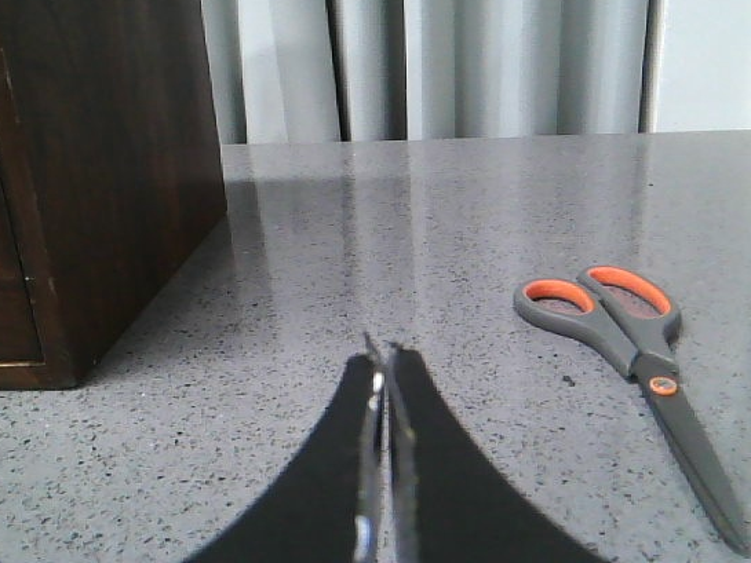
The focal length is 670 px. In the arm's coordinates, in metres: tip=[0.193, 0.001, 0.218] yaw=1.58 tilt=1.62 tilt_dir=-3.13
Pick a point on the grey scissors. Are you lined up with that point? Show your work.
Grey scissors: pixel (630, 332)
Going straight down, the gripper lands: below the image
Error right in the image ≈ 0.112 m
Error up in the image ≈ 0.186 m
Image right, in the arm's axes = (cos(yaw), sin(yaw)) = (cos(1.58), sin(1.58)) = (-0.009, 1.000)
Image up, in the arm's axes = (-sin(yaw), cos(yaw)) = (-1.000, -0.009)
Move = error right × image right + error up × image up = 0.112 × (-0.009, 1.000) + 0.186 × (-1.000, -0.009) = (-0.187, 0.110) m
Target = tip + move = (0.193, 0.001) + (-0.187, 0.110) = (0.006, 0.111) m
Length of the move = √((-0.187)² + 0.110²) = 0.217 m
Lined up (within 0.02 m)? 0.217 ≥ 0.02, so no
